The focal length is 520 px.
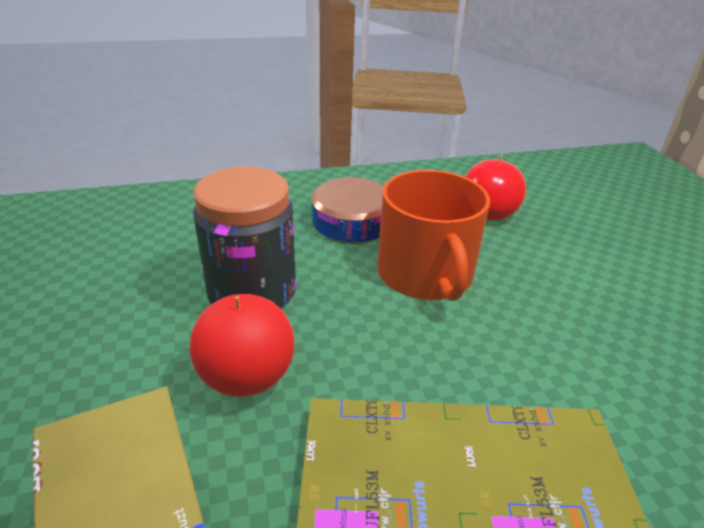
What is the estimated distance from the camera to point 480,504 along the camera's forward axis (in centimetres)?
29.7

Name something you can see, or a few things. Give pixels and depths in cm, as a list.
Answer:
- mug (430, 242): 42.5 cm
- can (348, 210): 51.3 cm
- jar (245, 235): 38.1 cm

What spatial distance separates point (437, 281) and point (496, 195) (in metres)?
0.140

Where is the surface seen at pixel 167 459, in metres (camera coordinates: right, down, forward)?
(-0.085, 0.090, 0.243)

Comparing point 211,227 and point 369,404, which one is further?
point 211,227

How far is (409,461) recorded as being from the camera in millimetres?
317

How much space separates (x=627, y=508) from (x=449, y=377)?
0.136 metres

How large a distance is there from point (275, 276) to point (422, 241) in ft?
0.401

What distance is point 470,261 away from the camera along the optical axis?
452 mm

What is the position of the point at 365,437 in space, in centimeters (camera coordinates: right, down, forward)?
(0.8, 10.9, 33.0)

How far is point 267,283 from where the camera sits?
0.413m

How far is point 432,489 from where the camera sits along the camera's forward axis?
0.994ft

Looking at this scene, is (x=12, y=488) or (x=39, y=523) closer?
(x=39, y=523)

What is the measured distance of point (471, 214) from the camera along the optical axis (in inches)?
18.95

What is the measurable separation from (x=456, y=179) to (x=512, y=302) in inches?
4.80

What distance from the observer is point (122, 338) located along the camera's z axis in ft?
1.352

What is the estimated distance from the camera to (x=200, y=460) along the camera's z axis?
0.330 meters

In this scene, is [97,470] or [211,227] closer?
[97,470]
